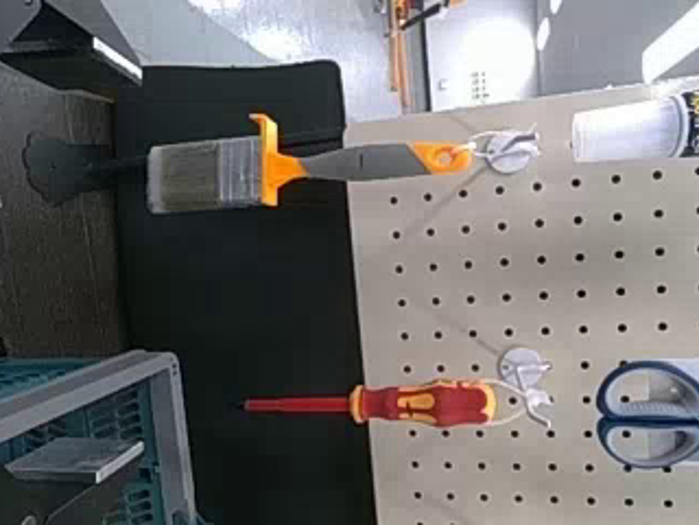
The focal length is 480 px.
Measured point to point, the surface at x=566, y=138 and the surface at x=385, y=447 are 30.0 cm apart.
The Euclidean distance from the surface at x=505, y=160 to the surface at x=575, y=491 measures 27.8 cm.
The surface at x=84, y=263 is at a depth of 45.8 cm.
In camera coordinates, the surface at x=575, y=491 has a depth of 37.9 cm.
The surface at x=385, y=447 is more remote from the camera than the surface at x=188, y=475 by 7.2 cm.
